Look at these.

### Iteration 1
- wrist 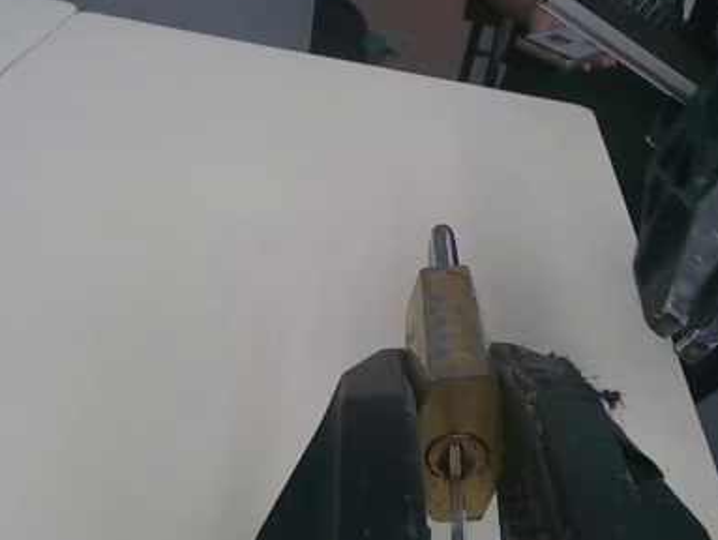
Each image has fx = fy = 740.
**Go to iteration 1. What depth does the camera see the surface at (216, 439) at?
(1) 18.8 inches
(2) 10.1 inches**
(2)

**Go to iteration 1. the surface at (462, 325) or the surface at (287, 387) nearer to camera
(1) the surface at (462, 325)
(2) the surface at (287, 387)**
(1)


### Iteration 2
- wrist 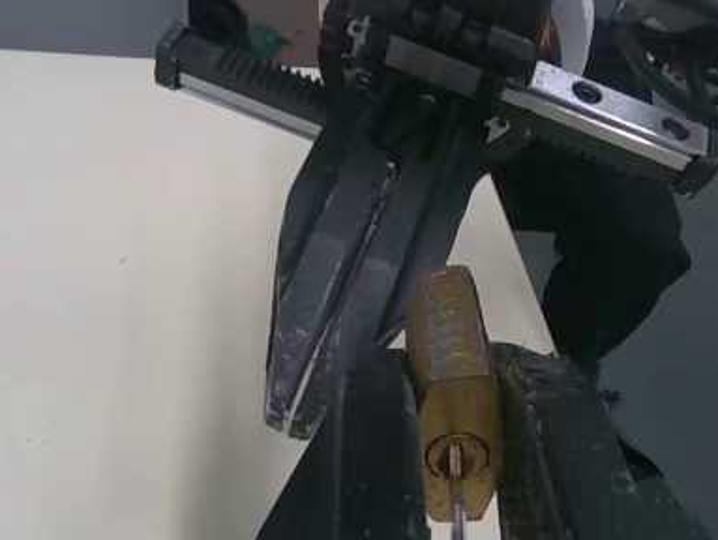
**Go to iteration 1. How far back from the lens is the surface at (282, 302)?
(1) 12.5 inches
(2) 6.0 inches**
(1)

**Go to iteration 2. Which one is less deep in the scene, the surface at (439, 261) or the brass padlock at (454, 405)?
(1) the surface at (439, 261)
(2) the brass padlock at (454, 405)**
(2)

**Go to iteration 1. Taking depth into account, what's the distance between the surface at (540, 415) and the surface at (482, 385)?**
0.5 inches.

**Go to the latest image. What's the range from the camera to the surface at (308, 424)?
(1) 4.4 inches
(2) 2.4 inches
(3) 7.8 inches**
(1)

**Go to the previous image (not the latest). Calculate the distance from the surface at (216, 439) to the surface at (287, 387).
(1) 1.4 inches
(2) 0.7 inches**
(1)

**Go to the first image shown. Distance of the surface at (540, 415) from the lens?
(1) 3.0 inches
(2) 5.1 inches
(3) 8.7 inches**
(1)

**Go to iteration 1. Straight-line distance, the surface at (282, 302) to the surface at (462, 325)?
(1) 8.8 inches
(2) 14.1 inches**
(1)

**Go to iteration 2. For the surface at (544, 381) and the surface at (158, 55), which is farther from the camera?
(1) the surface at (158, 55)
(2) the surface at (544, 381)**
(1)

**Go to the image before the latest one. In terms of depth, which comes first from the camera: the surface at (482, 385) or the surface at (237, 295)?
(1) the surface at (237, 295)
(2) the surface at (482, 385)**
(2)

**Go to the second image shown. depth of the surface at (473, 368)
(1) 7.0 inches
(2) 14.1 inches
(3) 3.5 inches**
(3)

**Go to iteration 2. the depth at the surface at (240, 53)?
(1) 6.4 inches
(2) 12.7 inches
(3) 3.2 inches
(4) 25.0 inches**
(1)

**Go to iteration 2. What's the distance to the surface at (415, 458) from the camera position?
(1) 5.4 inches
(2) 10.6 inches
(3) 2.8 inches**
(3)

